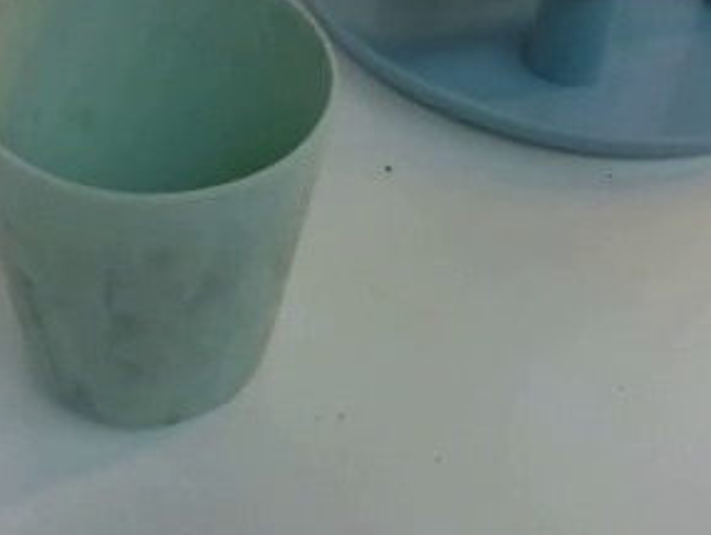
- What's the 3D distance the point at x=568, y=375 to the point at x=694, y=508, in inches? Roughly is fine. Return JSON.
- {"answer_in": 2}
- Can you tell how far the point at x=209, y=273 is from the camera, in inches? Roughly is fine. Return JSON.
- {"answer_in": 12}
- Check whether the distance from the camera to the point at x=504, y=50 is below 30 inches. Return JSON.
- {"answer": true}
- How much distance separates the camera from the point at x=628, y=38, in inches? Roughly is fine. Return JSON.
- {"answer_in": 18}
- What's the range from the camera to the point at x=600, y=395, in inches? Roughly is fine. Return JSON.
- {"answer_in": 14}
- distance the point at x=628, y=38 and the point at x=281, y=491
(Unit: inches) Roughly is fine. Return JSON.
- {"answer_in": 8}
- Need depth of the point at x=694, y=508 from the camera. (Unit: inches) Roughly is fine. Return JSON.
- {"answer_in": 13}
